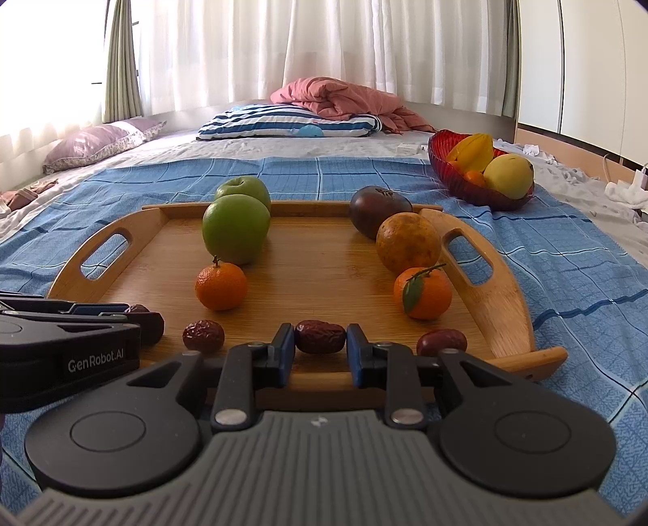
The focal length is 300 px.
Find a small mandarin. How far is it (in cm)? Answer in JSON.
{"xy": [221, 285], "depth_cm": 19.3}
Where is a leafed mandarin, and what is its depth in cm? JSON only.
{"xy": [423, 292], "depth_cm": 18.4}
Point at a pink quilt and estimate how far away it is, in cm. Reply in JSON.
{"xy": [344, 97], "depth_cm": 102.1}
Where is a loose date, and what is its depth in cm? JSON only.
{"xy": [203, 336], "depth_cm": 16.1}
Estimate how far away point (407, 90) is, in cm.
144.1
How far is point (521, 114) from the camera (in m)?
1.269
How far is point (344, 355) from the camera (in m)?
0.161
